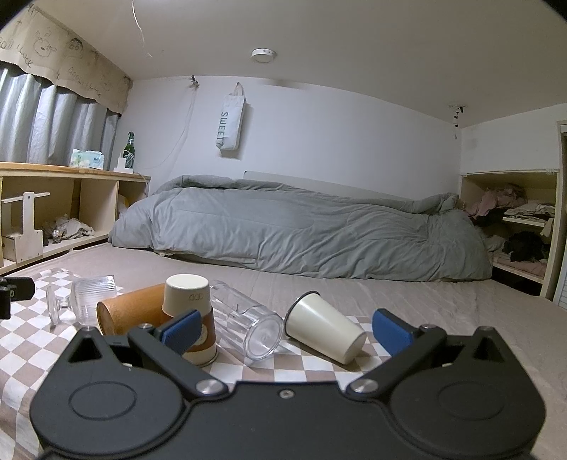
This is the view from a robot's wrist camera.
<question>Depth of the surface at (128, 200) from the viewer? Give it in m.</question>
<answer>1.29 m</answer>
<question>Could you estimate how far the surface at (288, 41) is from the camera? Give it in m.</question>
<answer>0.89 m</answer>
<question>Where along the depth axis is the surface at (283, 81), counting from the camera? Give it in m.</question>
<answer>1.29 m</answer>
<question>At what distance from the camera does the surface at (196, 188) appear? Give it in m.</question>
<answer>1.19 m</answer>
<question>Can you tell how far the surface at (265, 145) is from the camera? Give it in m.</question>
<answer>1.36 m</answer>
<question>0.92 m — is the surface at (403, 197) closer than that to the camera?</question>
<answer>No</answer>
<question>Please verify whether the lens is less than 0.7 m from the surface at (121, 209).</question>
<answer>No</answer>
